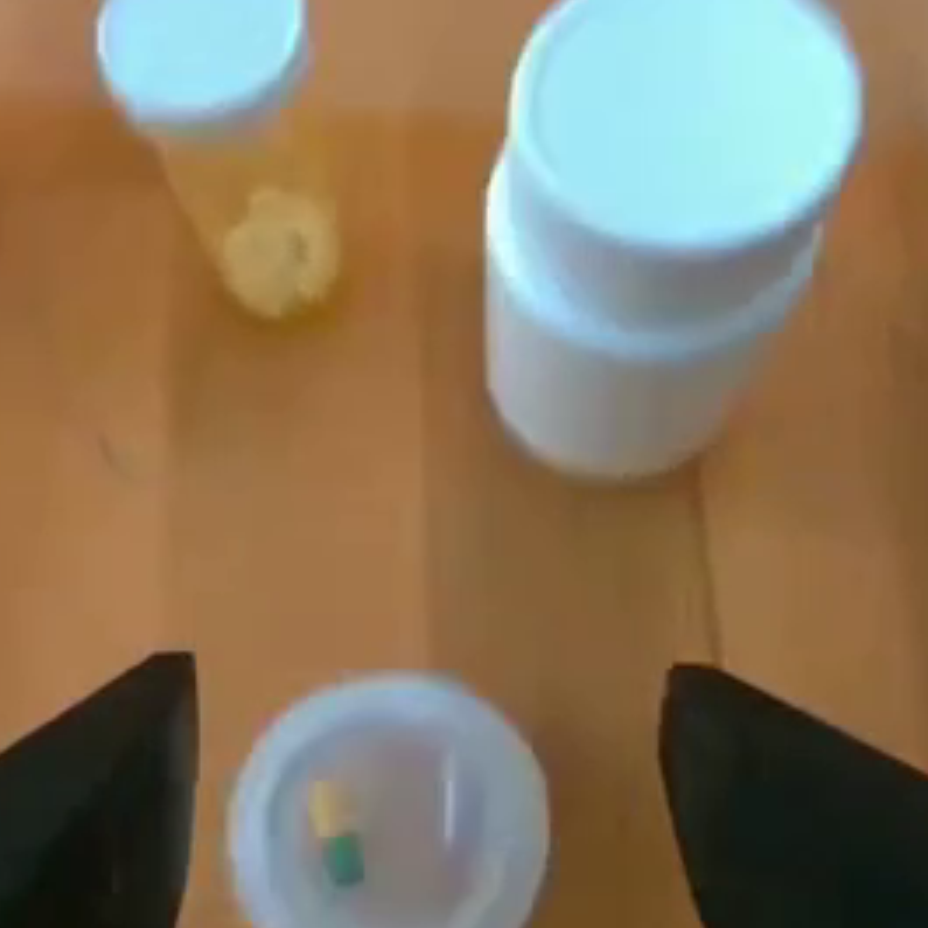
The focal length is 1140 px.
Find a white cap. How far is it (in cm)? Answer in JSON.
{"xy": [201, 26], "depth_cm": 14.1}
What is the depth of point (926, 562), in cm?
17.6
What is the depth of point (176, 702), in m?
0.10
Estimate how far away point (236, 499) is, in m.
0.19
